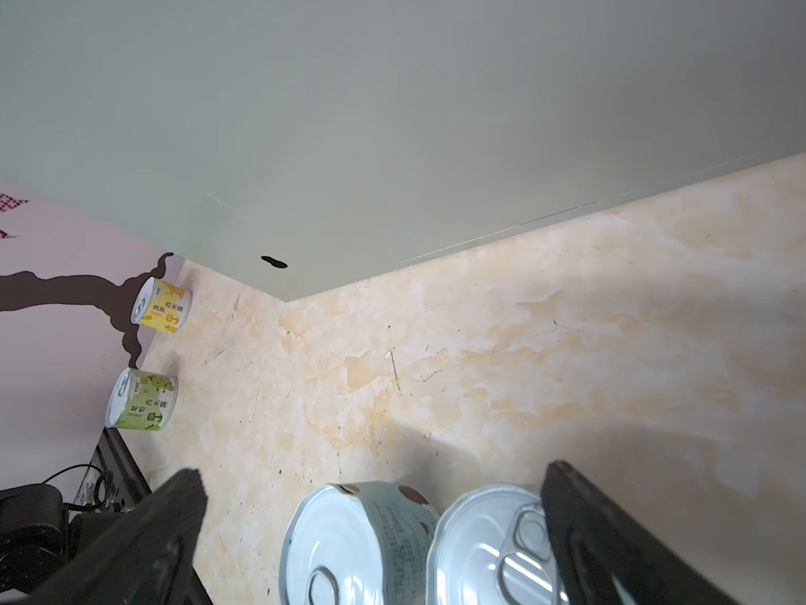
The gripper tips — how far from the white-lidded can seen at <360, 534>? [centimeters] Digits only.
9.9

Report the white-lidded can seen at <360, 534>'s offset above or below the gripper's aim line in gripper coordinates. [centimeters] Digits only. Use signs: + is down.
9.1

